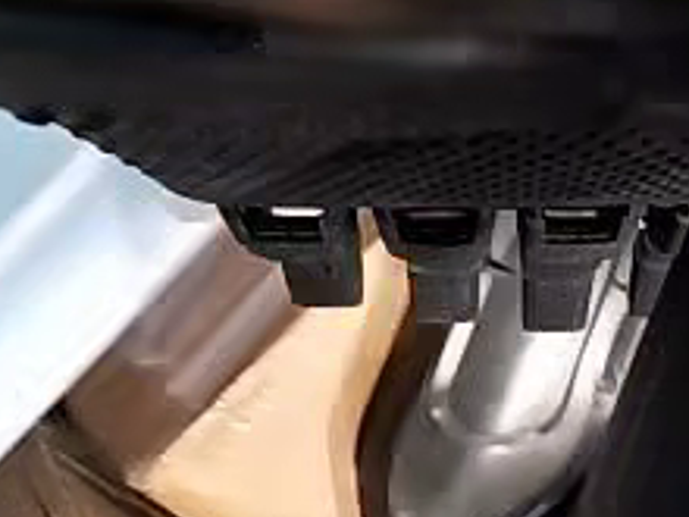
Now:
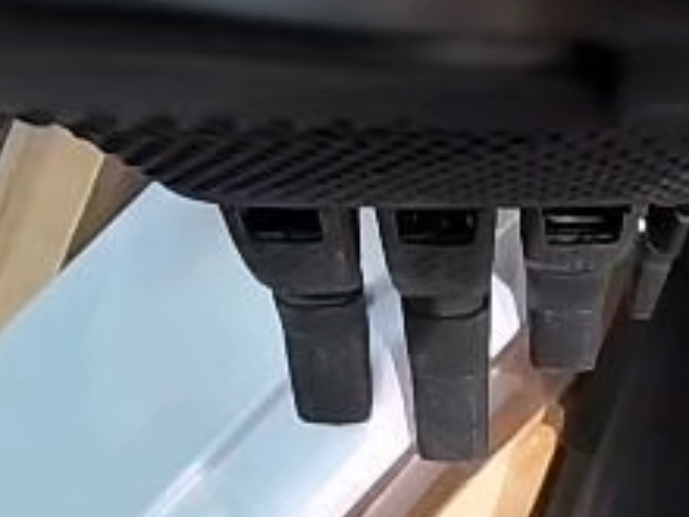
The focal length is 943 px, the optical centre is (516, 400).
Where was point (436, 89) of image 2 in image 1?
on the gripper
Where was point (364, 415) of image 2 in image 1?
hidden
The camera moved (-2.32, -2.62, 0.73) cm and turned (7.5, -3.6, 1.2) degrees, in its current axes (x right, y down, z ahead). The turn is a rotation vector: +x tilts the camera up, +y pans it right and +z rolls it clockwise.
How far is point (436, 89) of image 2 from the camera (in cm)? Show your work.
Same point in image 1: it moves with the camera, so can't triangulate
Depth by eye ≈ 5.6 cm
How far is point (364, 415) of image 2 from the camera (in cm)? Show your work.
Same point in image 1: hidden, so can't triangulate
Depth by eye ≈ 20.2 cm
